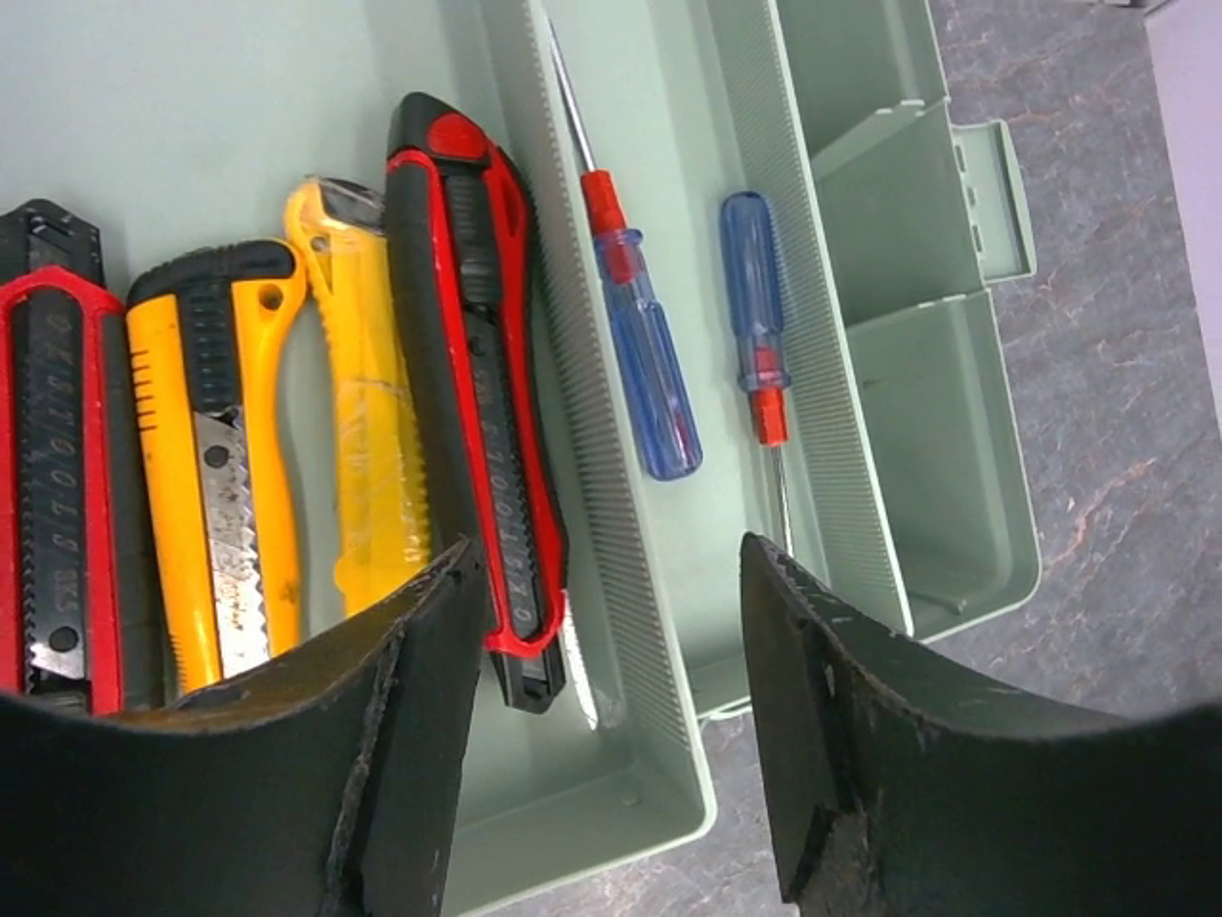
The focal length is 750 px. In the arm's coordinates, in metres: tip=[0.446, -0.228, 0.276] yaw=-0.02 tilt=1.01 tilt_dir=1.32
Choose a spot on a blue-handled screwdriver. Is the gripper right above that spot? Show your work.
Blue-handled screwdriver: at (659, 409)
Spot straight below the gripper: (544, 555)
Error right in the image ≈ 0.060 m
Error up in the image ≈ 0.053 m
Image right, in the arm's axes = (cos(yaw), sin(yaw)) = (cos(-0.02), sin(-0.02)) = (1.000, -0.020)
Image up, in the arm's axes = (-sin(yaw), cos(yaw)) = (0.020, 1.000)
Move = error right · image right + error up · image up = 0.060 · (1.000, -0.020) + 0.053 · (0.020, 1.000) = (0.061, 0.052) m
Goal = tip + move = (0.446, -0.228) + (0.061, 0.052) = (0.507, -0.176) m
Length of the move = √(0.061² + 0.052²) = 0.080 m
Lined up (within 0.02 m)? 0.080 ≥ 0.02, so no
